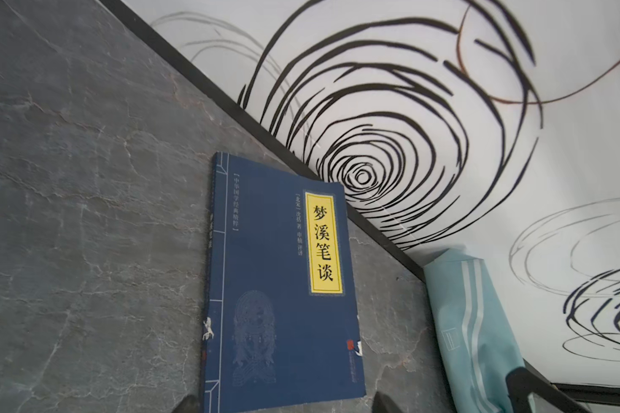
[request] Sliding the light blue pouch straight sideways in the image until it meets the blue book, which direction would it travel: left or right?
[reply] left
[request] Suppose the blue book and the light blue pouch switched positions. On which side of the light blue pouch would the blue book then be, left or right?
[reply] right
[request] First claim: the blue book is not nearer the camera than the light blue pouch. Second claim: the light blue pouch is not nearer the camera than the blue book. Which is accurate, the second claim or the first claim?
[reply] the second claim
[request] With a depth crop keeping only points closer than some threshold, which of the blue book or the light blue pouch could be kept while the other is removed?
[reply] the blue book
